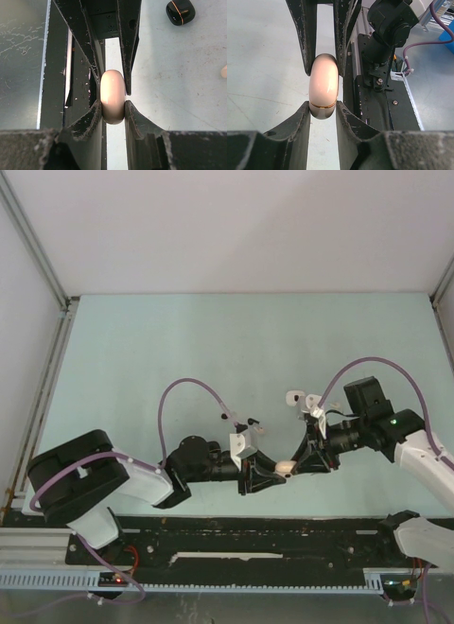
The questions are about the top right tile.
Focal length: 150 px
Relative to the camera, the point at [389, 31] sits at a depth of 29.4 centimeters.
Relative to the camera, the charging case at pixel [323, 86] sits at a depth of 10.8 centimeters.
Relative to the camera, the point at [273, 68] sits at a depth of 30.1 centimeters.
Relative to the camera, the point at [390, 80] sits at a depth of 36.4 centimeters.
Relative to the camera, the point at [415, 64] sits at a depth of 45.0 centimeters.
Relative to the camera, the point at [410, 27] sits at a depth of 29.8 centimeters.
